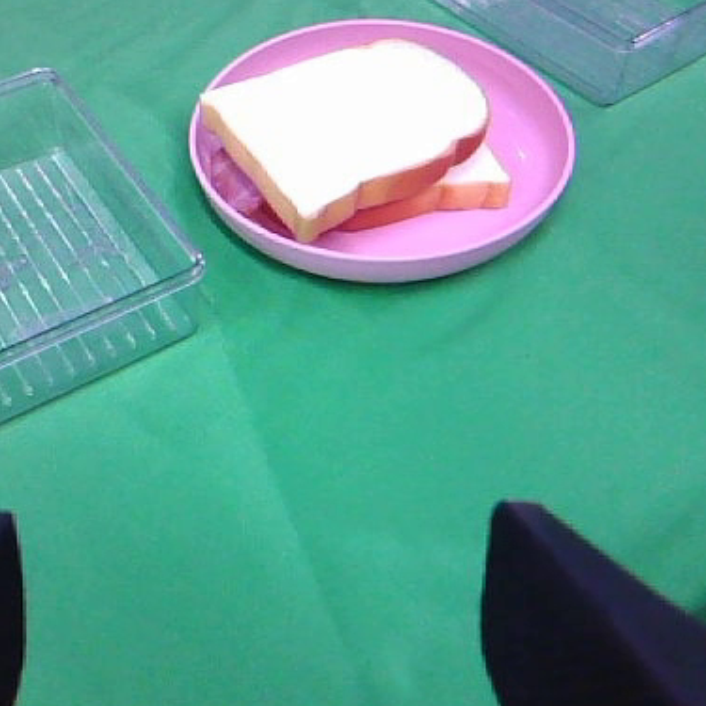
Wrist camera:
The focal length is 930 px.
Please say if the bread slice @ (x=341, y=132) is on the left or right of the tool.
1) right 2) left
1
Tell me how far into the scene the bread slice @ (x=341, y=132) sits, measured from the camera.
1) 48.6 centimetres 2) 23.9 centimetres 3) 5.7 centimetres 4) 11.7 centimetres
1
